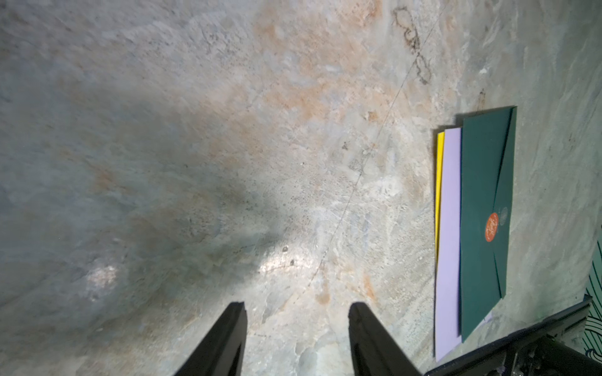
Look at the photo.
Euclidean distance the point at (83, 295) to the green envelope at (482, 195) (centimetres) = 31.5
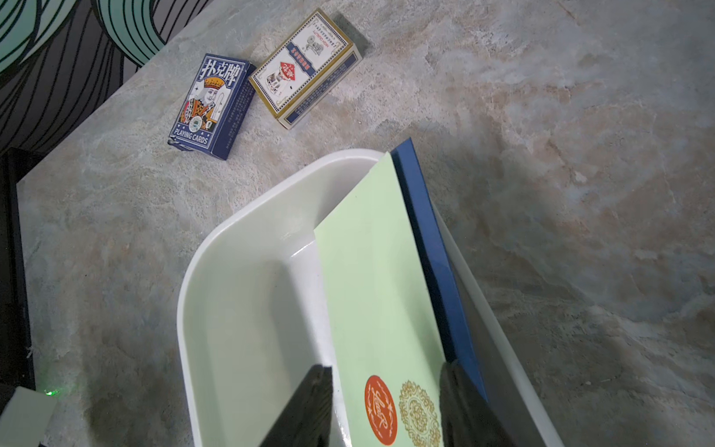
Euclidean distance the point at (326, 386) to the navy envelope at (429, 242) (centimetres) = 5.9
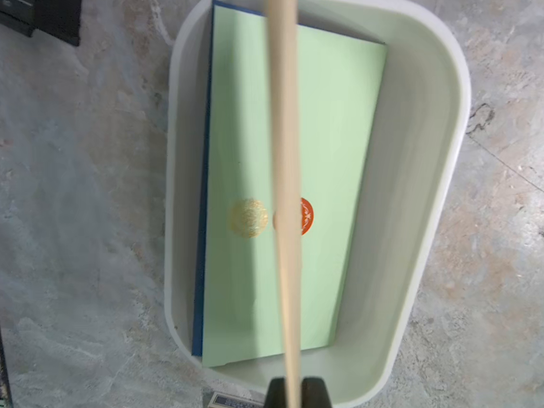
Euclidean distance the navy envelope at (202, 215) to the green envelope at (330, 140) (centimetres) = 9.4
